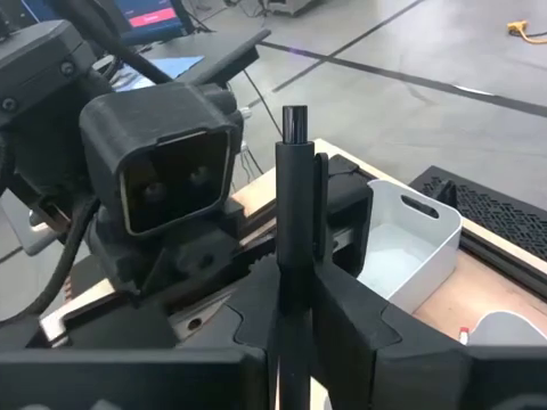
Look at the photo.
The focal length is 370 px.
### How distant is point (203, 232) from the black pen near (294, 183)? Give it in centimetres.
6.7 centimeters

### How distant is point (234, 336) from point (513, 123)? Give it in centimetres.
226.4 centimeters

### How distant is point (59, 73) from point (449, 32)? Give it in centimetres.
329.7 centimeters

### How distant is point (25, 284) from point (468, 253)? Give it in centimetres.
253.1 centimeters

